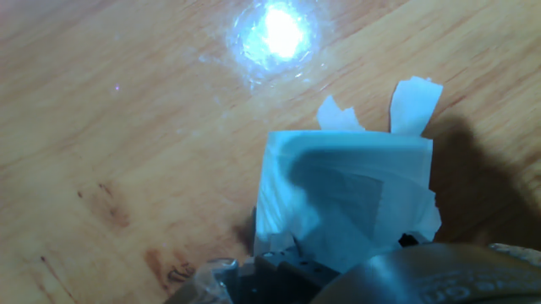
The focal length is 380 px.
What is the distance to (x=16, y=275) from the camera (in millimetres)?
323

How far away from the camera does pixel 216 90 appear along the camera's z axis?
0.295 m

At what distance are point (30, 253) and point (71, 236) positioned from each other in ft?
0.128

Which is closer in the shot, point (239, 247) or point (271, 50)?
point (271, 50)

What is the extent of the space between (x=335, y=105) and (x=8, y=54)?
0.838 ft

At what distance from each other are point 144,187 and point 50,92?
102mm

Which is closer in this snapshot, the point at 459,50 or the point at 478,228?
the point at 459,50

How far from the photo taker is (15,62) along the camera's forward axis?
296 mm

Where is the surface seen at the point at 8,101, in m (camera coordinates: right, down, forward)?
(-0.210, -0.042, 0.301)

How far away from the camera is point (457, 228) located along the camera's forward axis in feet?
1.009

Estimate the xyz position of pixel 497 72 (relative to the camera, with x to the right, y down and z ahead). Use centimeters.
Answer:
(16.6, -6.2, 28.8)

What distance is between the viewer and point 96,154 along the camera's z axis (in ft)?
1.003

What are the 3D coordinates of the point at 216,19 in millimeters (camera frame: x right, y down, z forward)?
(-44, -101, 287)

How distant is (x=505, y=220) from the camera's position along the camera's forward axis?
1.003 ft

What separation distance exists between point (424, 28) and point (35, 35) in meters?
0.293

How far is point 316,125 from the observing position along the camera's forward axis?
298mm

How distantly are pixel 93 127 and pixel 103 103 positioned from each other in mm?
21

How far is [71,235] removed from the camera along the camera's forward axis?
1.039 feet

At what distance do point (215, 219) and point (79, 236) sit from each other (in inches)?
4.47

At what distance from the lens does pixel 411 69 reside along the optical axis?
0.948ft

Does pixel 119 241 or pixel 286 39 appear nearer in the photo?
pixel 286 39
